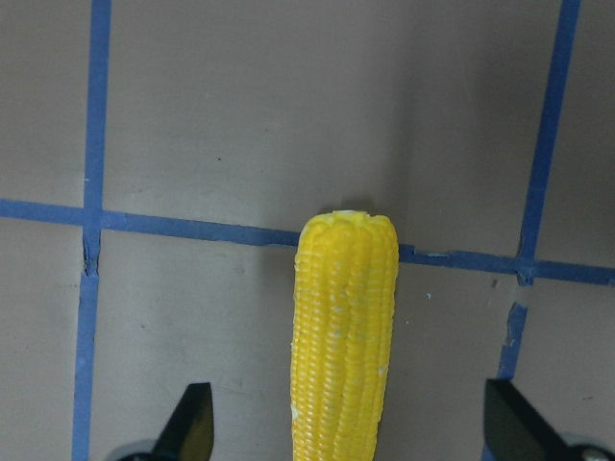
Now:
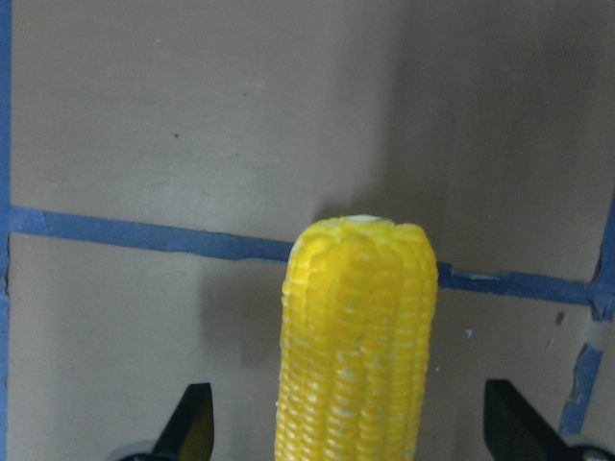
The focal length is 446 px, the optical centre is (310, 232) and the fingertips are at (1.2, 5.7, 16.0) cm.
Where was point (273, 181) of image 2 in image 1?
[286, 189]
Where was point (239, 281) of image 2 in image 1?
[264, 261]
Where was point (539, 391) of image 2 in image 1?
[482, 338]
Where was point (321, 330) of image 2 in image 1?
[320, 282]
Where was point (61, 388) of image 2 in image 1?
[134, 342]
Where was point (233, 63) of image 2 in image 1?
[258, 110]
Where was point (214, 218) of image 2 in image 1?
[246, 216]
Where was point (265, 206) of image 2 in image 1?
[281, 207]
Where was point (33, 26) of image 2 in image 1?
[121, 87]
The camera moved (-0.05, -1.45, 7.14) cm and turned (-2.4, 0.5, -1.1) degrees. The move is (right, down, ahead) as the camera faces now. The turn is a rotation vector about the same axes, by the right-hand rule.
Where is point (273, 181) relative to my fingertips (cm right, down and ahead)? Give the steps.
Same point in image 1: (286, 189)
Lens distortion: small, but the point shifts too little to triangulate reliably
Estimated depth ≈ 16.7 cm
Right of the camera = (x - centre x) * depth / focal length = (273 - 310) * 16.7 / 446 = -1.4 cm
Down from the camera = (y - centre y) * depth / focal length = (181 - 232) * 16.7 / 446 = -1.9 cm
Offset = (right, down, depth) - fingertips = (-1.4, -1.9, 16.7) - (1.2, 5.7, 16.0) = (-2.6, -7.6, 0.7) cm
Between the fingers? no
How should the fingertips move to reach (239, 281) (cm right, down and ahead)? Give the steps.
Same point in image 1: (264, 261)
Lens distortion: small
With the camera's turn undone = (264, 261) rotated by (2.4, -0.5, 1.1) degrees = (260, 241)
Shift in y = 241 - 281 = -40 px
Pixels from centre = 241 - 232 = 9 px
Depth = (focal length * move down - pixels from centre * move ahead) / shift = (446 * (-1.45) - 9 * 7.14) / (-40) = (-646.7 - 64.26) / (-40) = -710.96 / (-40) = 17.8 cm
Right of the camera = (x - centre x) * depth / focal length = (239 - 310) * 17.8 / 446 = -2.8 cm
Down from the camera = (y - centre y) * depth / focal length = (281 - 232) * 17.8 / 446 = 2.0 cm
Offset = (right, down, depth) - fingertips = (-2.8, 2.0, 17.8) - (1.2, 5.7, 16.0) = (-4.0, -3.7, 1.8) cm
Between the fingers? no
